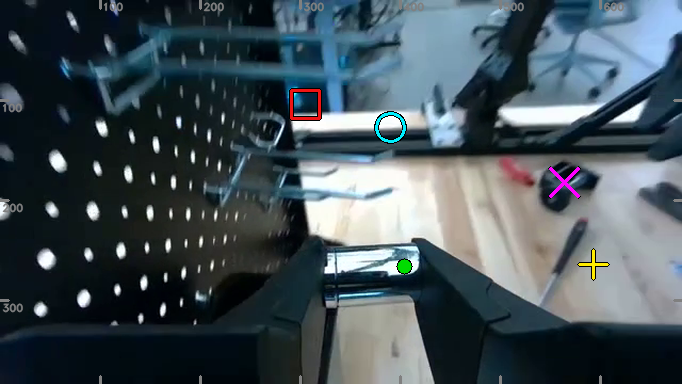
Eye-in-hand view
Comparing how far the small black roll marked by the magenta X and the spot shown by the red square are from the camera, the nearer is the small black roll marked by the magenta X.
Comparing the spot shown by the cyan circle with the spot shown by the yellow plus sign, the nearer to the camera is the spot shown by the yellow plus sign.
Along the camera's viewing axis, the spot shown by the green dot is 0.094 metres out.
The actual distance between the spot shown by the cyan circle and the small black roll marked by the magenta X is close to 0.330 metres.
